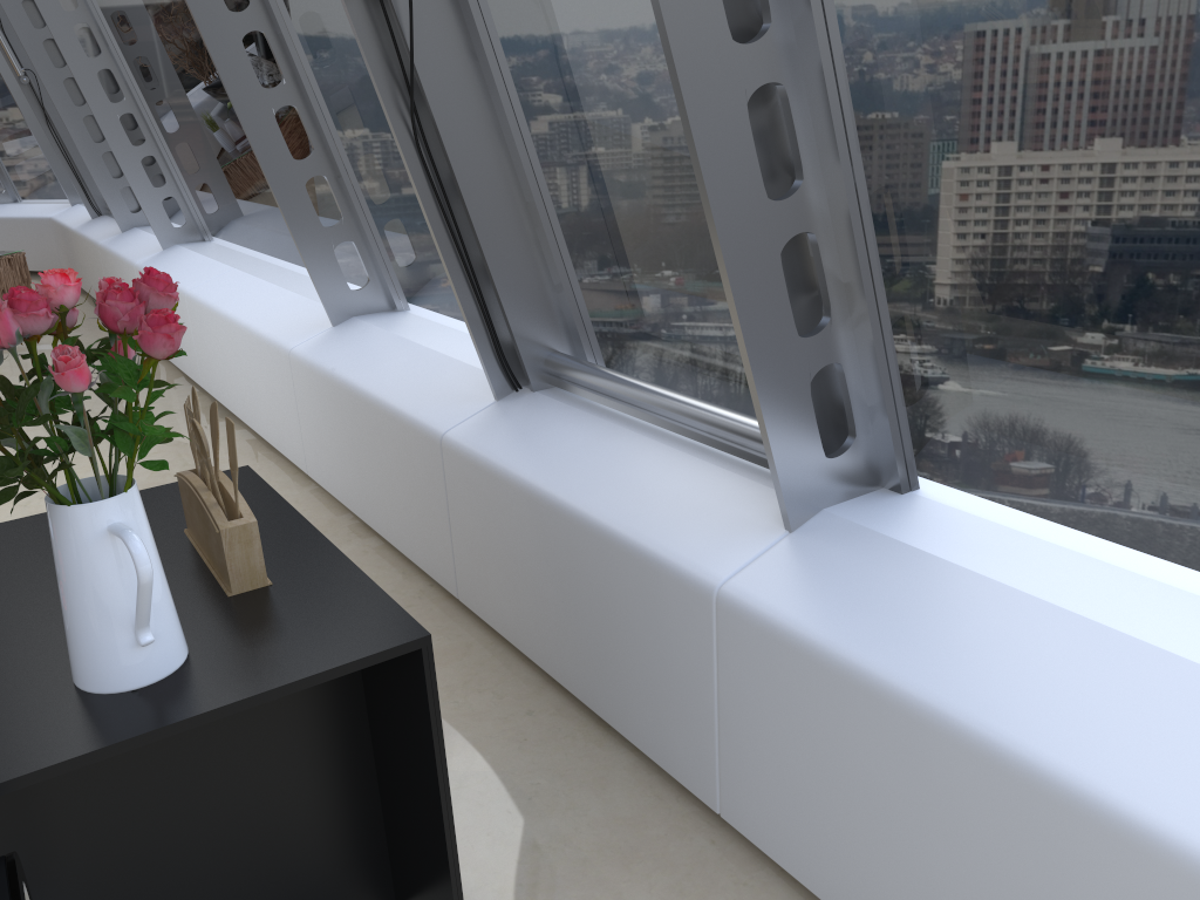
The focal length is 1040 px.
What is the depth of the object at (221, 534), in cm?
190.8
